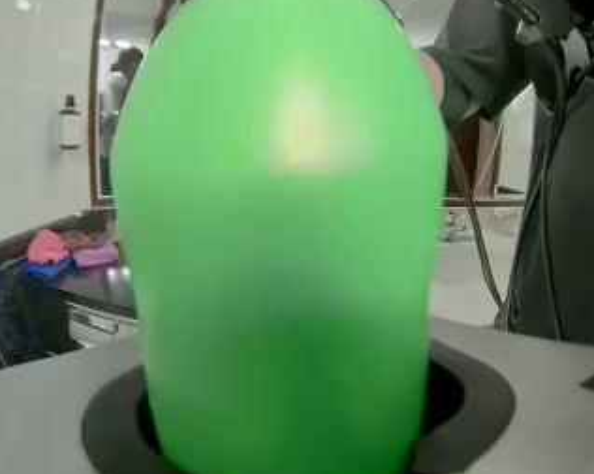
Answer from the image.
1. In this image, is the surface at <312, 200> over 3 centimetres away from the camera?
yes
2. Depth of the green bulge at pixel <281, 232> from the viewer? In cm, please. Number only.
5.7
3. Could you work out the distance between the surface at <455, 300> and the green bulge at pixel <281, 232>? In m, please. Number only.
0.738
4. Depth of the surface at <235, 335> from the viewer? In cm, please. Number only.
6.2
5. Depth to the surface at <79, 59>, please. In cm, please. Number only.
66.1
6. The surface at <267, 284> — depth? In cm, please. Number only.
5.9
